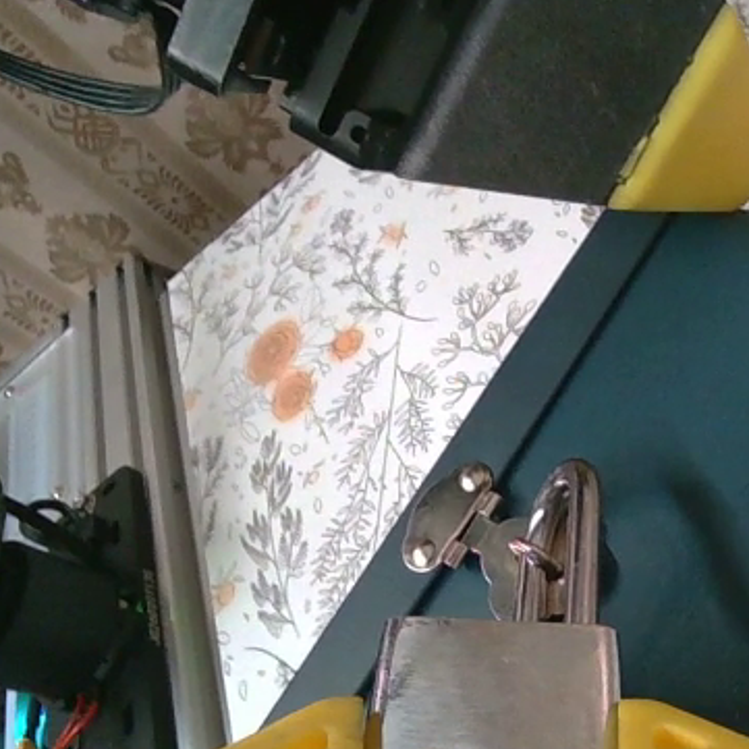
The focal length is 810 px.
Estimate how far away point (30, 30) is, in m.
0.49
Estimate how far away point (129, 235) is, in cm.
59.8
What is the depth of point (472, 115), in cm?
13.1
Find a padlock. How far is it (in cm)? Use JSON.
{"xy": [492, 714], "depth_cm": 8.6}
